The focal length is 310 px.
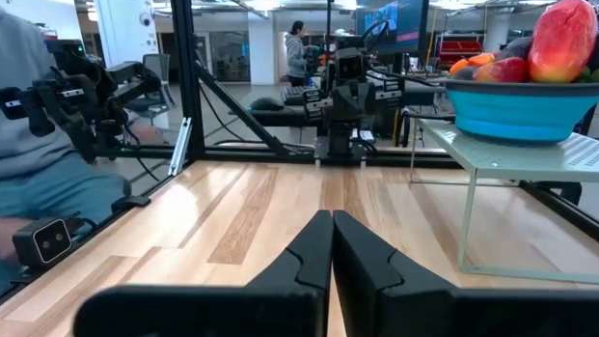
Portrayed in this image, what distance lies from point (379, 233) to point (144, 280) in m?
0.319

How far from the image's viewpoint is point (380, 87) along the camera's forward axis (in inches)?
22.12

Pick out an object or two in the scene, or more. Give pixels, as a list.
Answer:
- person (41,139)

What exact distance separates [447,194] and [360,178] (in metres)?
0.175

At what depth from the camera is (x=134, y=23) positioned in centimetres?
353.8

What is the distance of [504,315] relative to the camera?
0.115 ft

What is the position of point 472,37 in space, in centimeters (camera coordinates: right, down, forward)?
(212.1, -161.1, 381.3)

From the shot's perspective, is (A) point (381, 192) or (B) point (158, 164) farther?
(B) point (158, 164)

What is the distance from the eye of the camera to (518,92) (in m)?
0.367

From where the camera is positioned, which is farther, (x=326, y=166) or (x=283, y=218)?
(x=326, y=166)

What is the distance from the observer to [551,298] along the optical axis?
0.113 feet

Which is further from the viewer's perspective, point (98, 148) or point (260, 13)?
point (260, 13)

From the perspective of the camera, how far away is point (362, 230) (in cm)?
8.7

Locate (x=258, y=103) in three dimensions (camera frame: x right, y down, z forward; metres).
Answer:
(-0.145, -0.231, 1.127)

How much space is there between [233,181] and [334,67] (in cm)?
30.6

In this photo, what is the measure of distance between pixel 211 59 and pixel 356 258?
4.362 m

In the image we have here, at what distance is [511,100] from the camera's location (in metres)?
0.379

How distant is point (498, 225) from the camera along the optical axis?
485 millimetres
